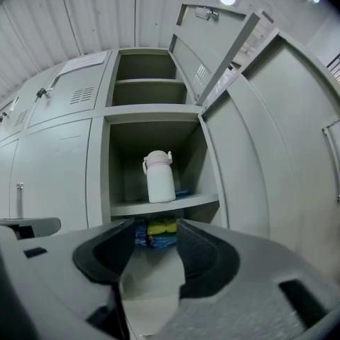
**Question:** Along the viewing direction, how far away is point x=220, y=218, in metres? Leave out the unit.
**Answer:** 0.300

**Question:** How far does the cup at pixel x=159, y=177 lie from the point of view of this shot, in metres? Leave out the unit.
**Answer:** 0.258

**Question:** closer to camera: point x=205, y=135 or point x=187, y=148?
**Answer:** point x=205, y=135

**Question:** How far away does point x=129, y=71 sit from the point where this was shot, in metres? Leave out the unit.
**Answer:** 0.409

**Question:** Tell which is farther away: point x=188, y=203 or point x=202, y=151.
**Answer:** point x=202, y=151

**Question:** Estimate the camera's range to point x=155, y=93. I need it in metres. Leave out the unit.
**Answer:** 0.397

